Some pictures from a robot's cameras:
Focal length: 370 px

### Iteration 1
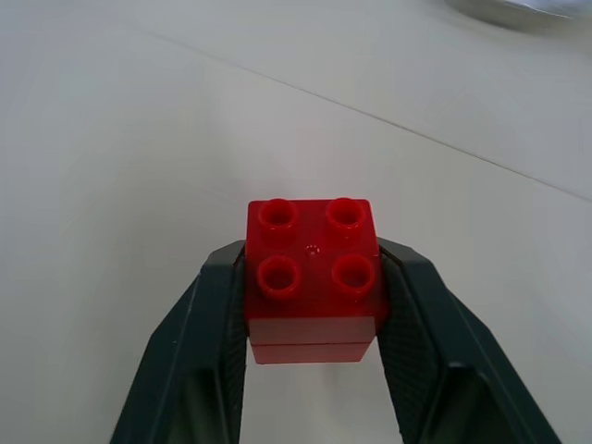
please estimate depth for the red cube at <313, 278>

7.8 cm.


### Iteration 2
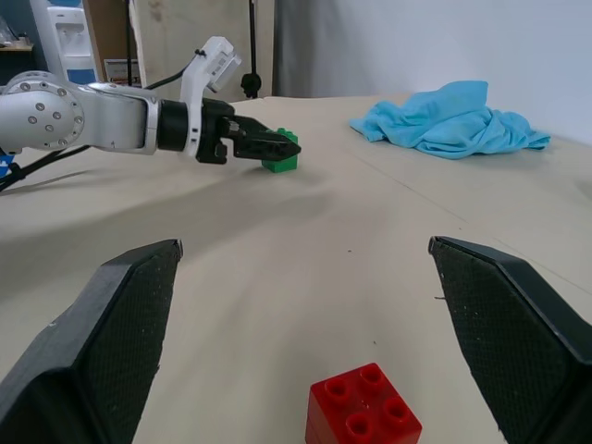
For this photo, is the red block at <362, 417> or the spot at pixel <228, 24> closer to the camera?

The red block at <362, 417>.

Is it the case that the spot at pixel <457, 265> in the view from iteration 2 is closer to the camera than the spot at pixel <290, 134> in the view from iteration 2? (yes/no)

Yes.

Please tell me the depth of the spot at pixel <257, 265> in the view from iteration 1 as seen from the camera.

8.0 cm.

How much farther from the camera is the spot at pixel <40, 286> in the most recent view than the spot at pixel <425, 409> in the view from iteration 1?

17.9 cm.

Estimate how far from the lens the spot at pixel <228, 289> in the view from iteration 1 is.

6.7 cm.

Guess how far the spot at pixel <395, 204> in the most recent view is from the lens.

36.2 cm.

